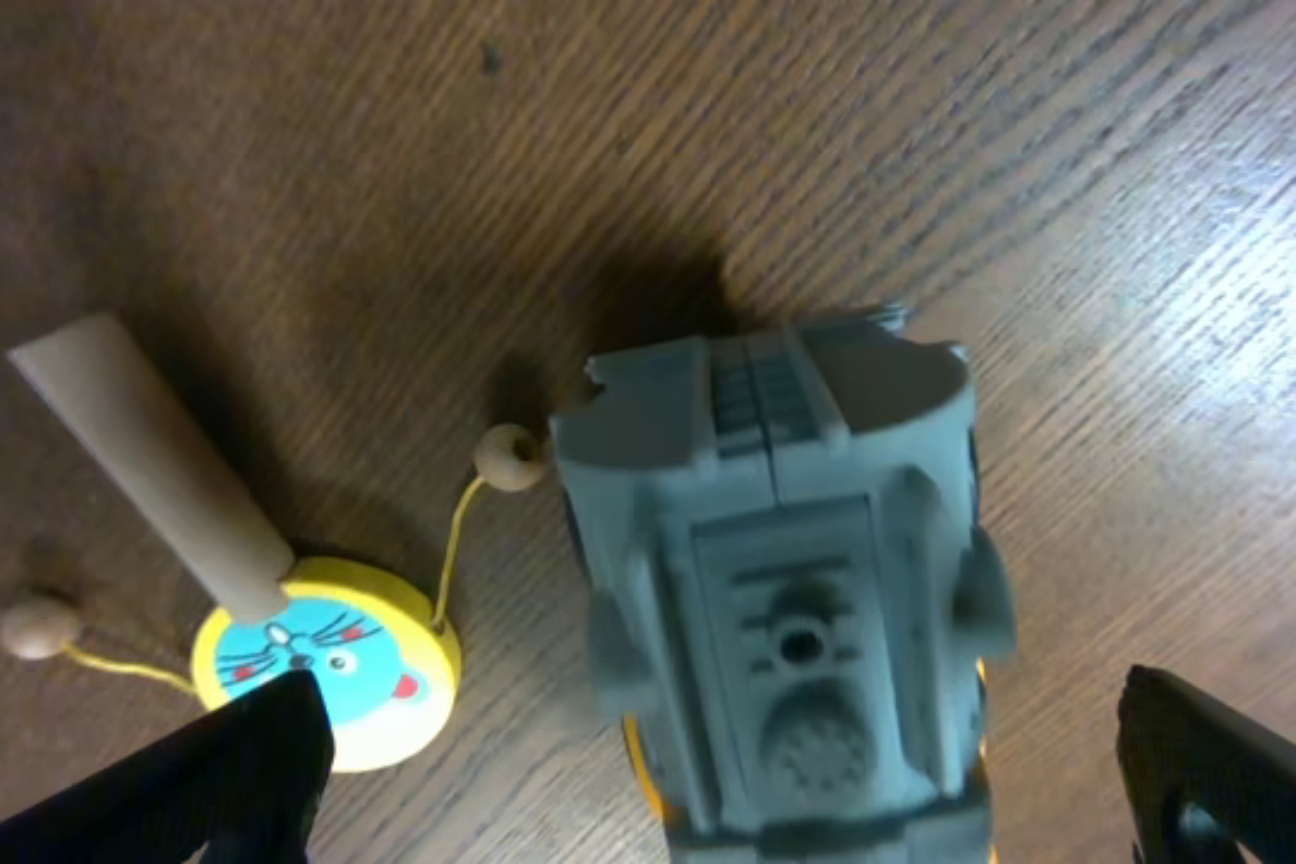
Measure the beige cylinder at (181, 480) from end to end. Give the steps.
Real span: about 5.7 cm
Edge pixels: (57, 332), (285, 605)
Span in pixels = sqrt((285 - 57)^2 + (605 - 332)^2) = 356 px
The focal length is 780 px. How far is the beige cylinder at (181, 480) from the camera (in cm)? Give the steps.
Distance = focal length * real span / span in pixels = 780 * 5.7 / 356 = 12.5 cm
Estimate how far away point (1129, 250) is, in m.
0.133
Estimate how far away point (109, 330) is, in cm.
12.4
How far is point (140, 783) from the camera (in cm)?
6.6
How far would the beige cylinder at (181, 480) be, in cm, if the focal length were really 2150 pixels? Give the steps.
Distance = focal length * real span / span in pixels = 2150 * 5.7 / 356 = 34.4 cm
